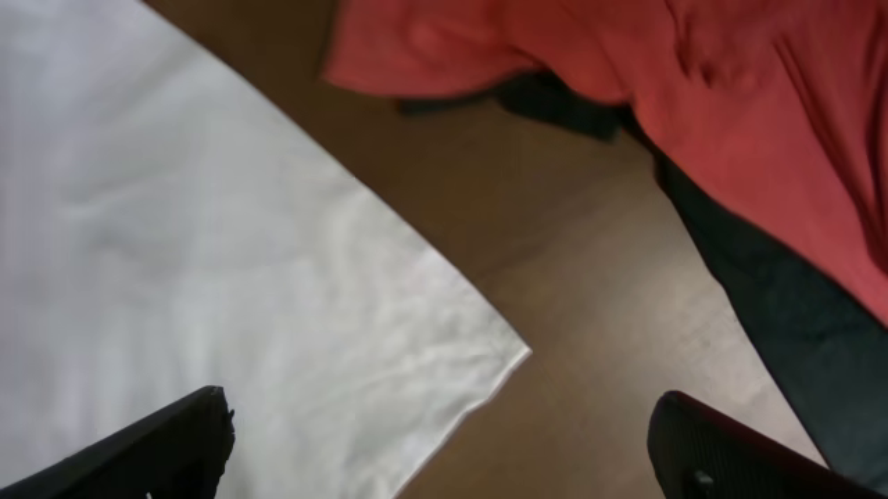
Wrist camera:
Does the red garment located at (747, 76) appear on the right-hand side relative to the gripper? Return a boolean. True
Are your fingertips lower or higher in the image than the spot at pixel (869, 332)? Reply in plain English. In the image, the fingertips appear lower than the spot at pixel (869, 332).
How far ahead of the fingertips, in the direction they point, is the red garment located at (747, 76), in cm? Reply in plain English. Along the tool axis, the red garment located at (747, 76) sits beyond the tool tip by 26.0 centimeters.
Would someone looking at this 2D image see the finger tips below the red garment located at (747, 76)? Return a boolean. True.
